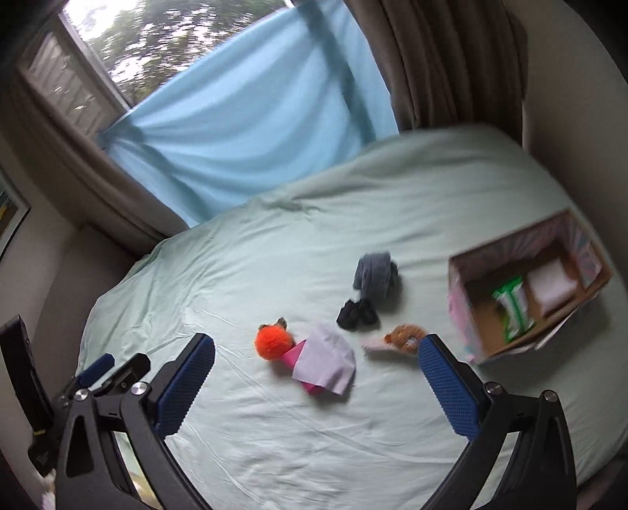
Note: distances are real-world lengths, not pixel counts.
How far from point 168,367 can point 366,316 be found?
1.313 feet

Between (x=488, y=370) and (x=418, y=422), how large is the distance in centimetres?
14.8

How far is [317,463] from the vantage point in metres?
0.331

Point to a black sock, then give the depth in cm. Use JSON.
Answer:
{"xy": [356, 314], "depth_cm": 45.1}

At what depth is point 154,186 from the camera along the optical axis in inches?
40.54

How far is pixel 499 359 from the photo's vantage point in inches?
11.78

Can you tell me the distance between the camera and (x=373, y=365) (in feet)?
1.335

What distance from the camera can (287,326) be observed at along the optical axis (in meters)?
0.527

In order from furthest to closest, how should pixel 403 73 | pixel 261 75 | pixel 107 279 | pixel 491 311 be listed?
pixel 107 279, pixel 261 75, pixel 403 73, pixel 491 311

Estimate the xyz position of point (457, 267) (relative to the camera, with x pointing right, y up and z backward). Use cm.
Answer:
(23.9, 0.1, -35.2)

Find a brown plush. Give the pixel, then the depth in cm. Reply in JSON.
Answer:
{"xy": [404, 336], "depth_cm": 37.4}

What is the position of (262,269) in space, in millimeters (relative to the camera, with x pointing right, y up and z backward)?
(-145, -4, -661)

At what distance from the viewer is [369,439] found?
329mm

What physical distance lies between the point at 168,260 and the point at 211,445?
830 millimetres

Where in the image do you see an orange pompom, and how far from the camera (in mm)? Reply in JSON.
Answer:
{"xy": [274, 343], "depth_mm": 446}

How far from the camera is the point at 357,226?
0.601 meters

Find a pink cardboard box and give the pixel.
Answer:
(526, 290)

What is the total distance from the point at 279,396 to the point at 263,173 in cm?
94.4

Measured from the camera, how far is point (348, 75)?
2.284ft

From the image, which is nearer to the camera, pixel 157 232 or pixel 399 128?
pixel 399 128

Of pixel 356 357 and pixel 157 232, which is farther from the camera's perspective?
pixel 157 232
